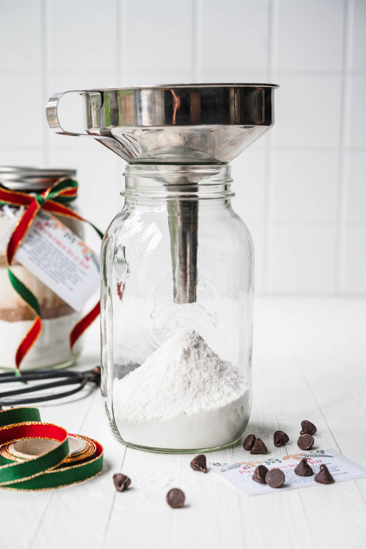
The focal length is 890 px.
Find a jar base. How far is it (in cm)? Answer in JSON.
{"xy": [176, 450], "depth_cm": 54.9}
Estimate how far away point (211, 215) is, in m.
0.56
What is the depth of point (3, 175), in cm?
69.5
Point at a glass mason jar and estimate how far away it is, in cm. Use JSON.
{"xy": [177, 311], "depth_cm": 58.4}
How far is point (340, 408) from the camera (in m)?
0.64
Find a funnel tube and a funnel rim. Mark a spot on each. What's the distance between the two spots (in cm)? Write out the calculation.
Funnel tube: pixel (183, 248), depth ≈ 54.5 cm
Funnel rim: pixel (189, 85), depth ≈ 49.1 cm
Gap across the image ≈ 8.8 cm
Depth gap = 54.5 − 49.1 = 5.4 cm
Distance = √(gap across the image² + depth gap²) = √(8.8² + 5.4²) = 10.3 cm
